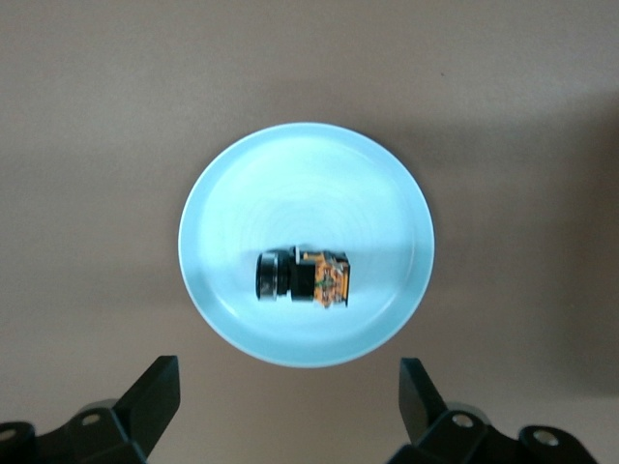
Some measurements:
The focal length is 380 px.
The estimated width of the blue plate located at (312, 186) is 18.7 centimetres.
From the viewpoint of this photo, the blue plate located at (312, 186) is 27.5 centimetres away.
